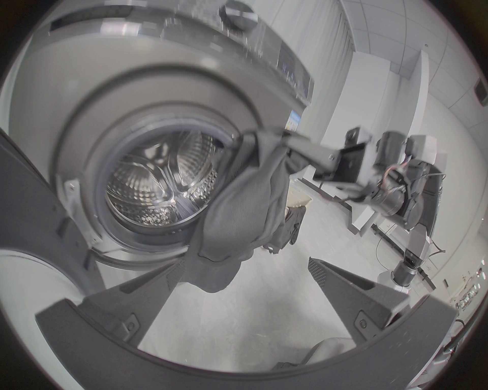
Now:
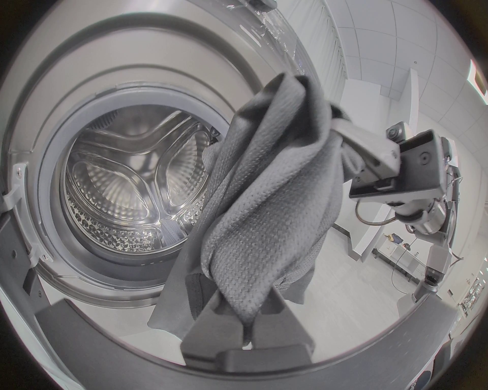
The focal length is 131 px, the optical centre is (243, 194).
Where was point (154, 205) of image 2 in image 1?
[168, 185]
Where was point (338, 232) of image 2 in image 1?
[341, 207]
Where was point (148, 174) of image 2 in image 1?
[161, 161]
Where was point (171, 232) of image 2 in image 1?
[185, 206]
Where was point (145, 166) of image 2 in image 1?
[158, 154]
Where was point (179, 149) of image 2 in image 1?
[187, 136]
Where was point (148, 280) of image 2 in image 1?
[173, 244]
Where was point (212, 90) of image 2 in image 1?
[210, 109]
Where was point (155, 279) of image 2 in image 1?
[178, 242]
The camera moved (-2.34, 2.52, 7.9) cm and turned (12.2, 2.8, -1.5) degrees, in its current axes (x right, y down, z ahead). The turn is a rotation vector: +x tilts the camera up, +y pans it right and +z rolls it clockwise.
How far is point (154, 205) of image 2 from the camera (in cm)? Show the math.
In image 1: (168, 185)
Lens distortion: too large to triangulate
Depth by eye: about 42.3 cm
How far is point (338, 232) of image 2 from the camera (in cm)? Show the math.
In image 1: (341, 207)
Lens distortion: too large to triangulate
Depth by eye: about 203.6 cm
